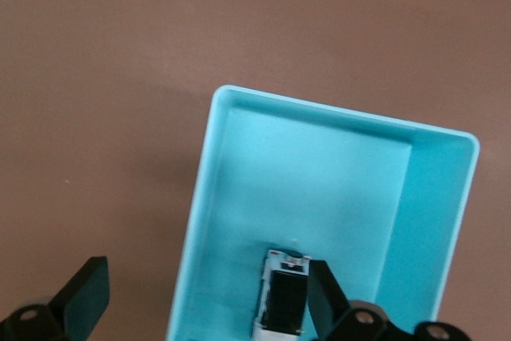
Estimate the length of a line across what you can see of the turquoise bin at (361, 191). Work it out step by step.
True size ≈ 24.1 cm
Opposite edges: (189, 218), (448, 269)
Apparent size = √((448 − 189)² + (269 − 218)²) = 264 px
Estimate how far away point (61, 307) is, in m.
0.113
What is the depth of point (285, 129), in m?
0.403
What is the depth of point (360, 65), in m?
0.397
